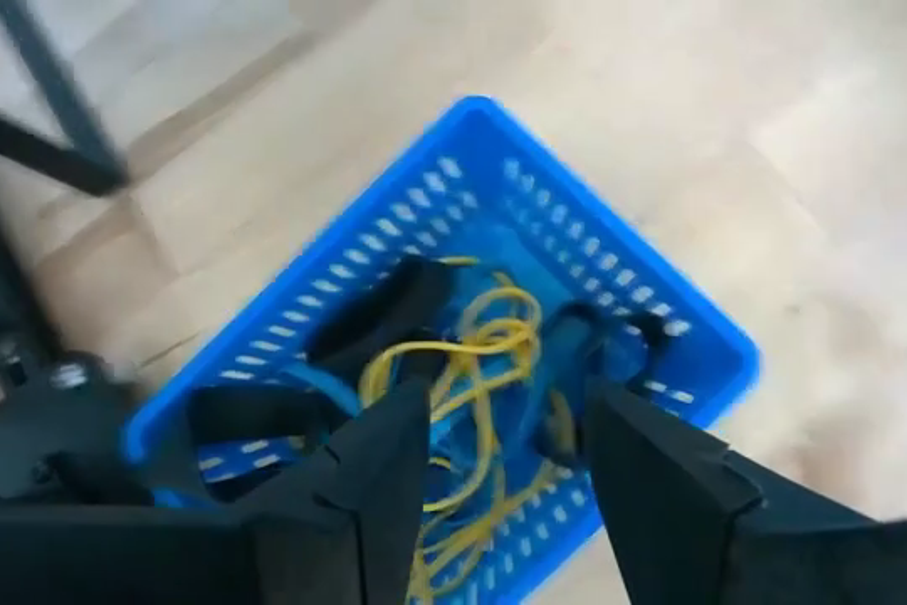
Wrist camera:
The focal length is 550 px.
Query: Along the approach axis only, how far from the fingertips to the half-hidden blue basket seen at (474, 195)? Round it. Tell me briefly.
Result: 4 inches.
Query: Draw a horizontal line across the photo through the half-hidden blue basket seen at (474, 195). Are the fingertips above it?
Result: No.
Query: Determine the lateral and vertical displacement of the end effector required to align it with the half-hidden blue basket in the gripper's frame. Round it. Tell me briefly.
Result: Just 0 inches left and 1 inch up.
